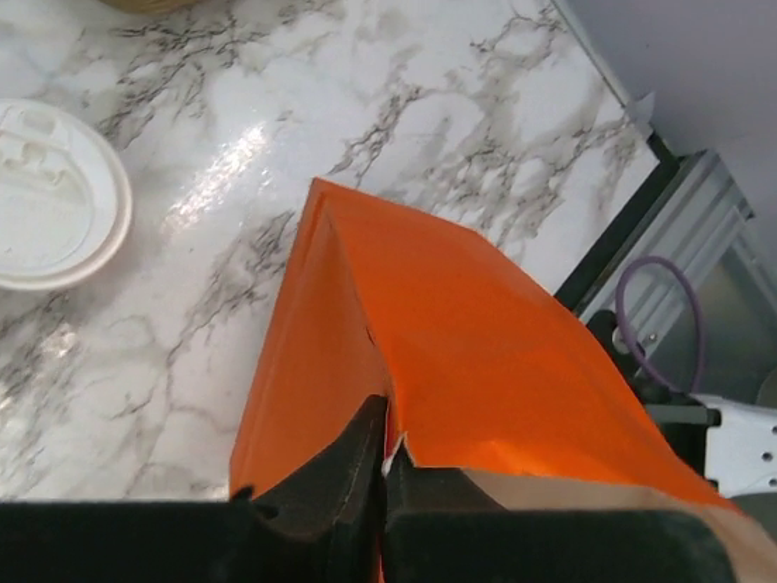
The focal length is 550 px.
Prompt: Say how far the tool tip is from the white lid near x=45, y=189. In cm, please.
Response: Around 21.4 centimetres.

